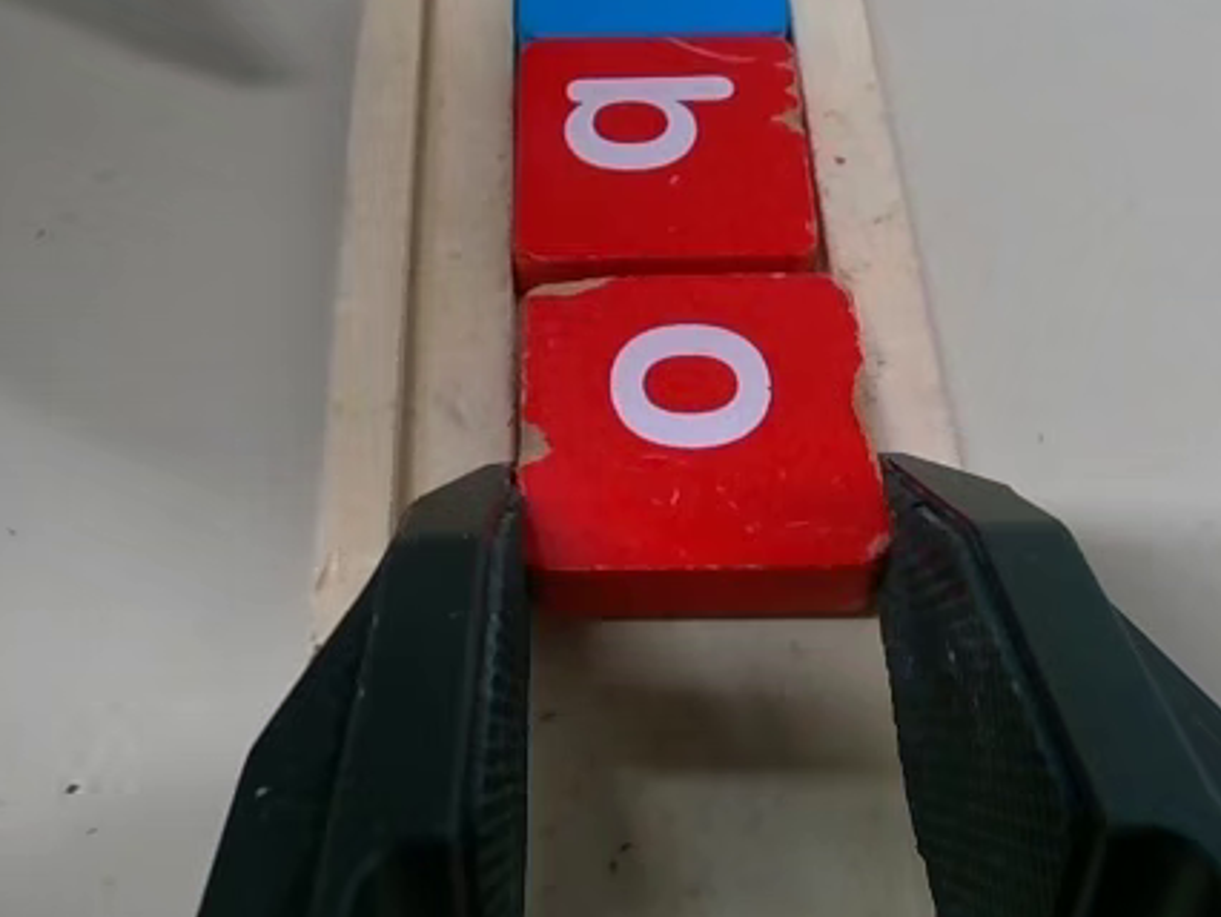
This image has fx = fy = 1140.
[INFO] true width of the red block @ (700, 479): 29 millimeters
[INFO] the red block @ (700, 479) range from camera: 93 millimeters
